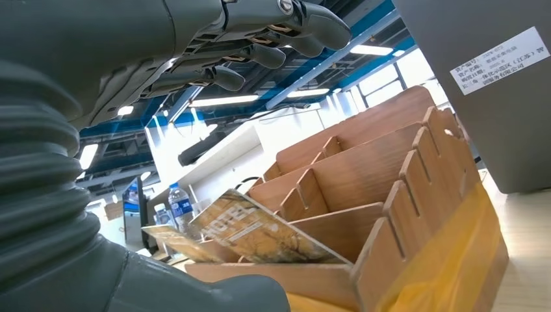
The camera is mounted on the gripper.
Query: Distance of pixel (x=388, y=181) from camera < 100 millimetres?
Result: No.
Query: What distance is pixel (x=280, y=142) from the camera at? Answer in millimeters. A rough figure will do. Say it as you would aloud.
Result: Five hundred eighty-nine millimetres.
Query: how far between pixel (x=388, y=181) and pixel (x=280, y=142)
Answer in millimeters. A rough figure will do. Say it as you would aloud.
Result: Three hundred ninety-eight millimetres.
